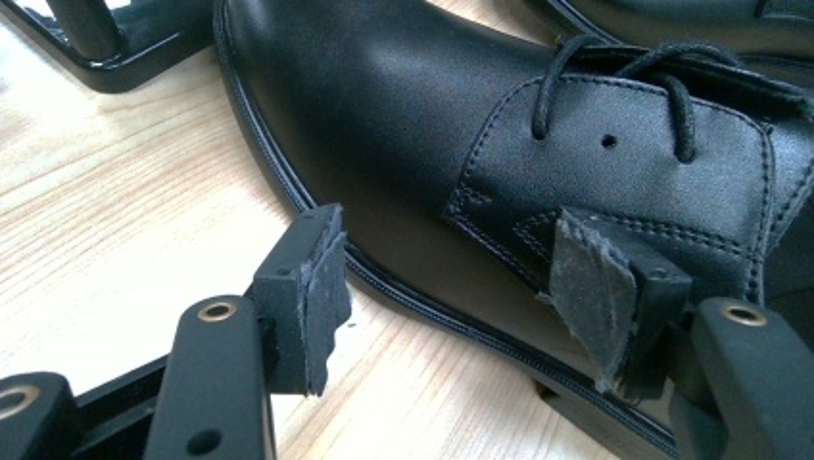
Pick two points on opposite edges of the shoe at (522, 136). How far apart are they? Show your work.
Actual size ≈ 9.8 cm
Opposite edges: (407, 305), (589, 39)
Size in pixels = √((589 − 407)² + (305 − 39)²) = 322 px
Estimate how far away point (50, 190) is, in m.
0.146
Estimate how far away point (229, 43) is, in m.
0.158
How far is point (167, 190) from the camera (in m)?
0.157
